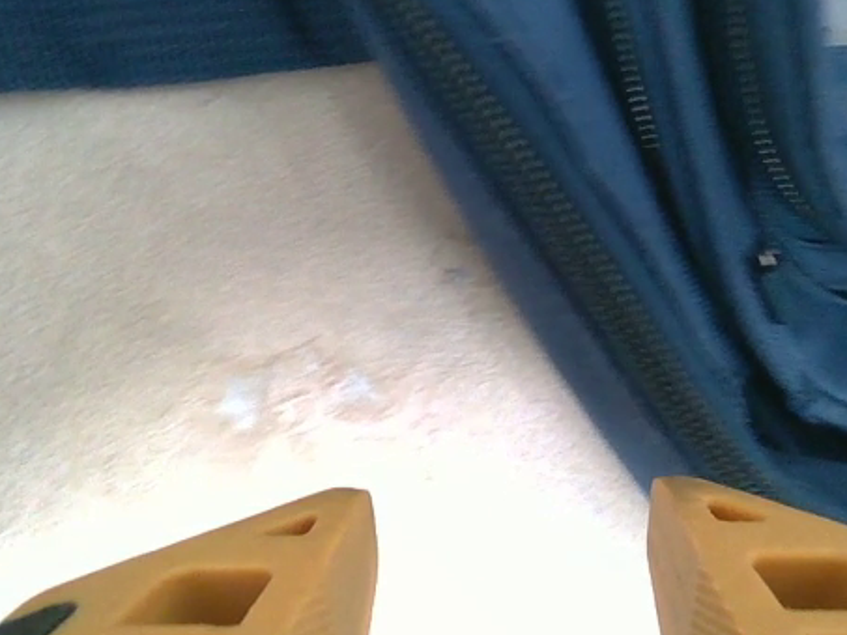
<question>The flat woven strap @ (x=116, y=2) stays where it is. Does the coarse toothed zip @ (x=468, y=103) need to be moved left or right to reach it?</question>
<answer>left</answer>
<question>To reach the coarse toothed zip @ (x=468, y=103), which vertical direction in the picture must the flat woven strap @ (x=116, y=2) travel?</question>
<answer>down</answer>
